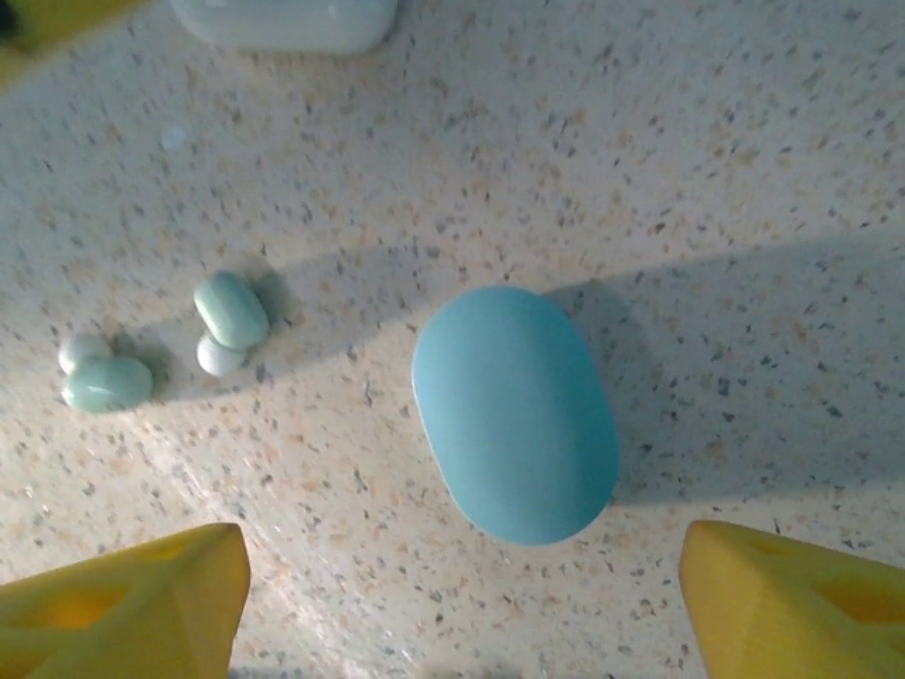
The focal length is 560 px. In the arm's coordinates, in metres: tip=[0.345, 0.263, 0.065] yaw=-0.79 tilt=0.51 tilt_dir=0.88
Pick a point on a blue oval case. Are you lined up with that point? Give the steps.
Blue oval case: pixel (512, 413)
Spot straight below the gripper: (469, 509)
Offset right in the image ~ 0.009 m
Offset up in the image ~ 0.021 m
Image right, in the arm's axes = (cos(yaw), sin(yaw)) = (cos(-0.79), sin(-0.79)) = (0.704, -0.710)
Image up, in the arm's axes = (-sin(yaw), cos(yaw)) = (0.710, 0.704)
Move = offset right * image right + offset up * image up = 0.009 * (0.704, -0.710) + 0.021 * (0.710, 0.704) = (0.021, 0.008) m
New position = tip + move = (0.345, 0.263) + (0.021, 0.008) = (0.366, 0.271) m
Length of the move = sqrt(0.021**2 + 0.008**2) = 0.022 m
Lined up (within 0.02 m)? 0.022 >= 0.02, so no
